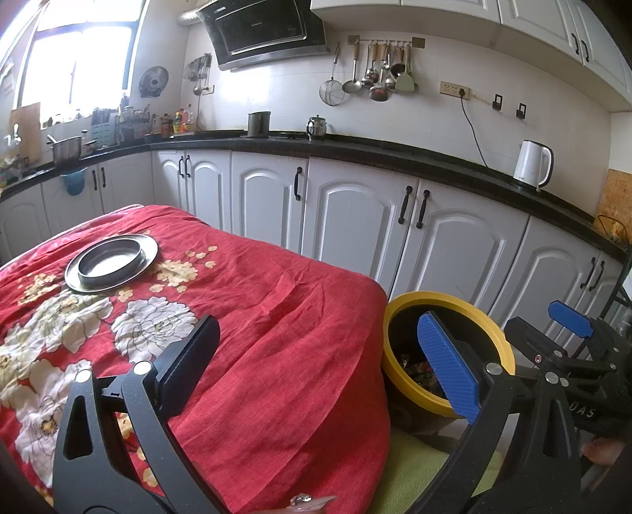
Prompt: Judge whether the surface at [462, 125] lies more than 400 millimetres away from the camera. Reply YES or NO.
Response: YES

Prompt: If I drew a straight line from the surface at [260, 406] to the surface at [405, 231], how long would it be? In mm, please. Reply in plain English.
Response: It's about 714 millimetres.

Prompt: camera to the surface at [260, 406] distance pls
In mm, please. Reply in plain English.
Response: Maybe 178 millimetres.

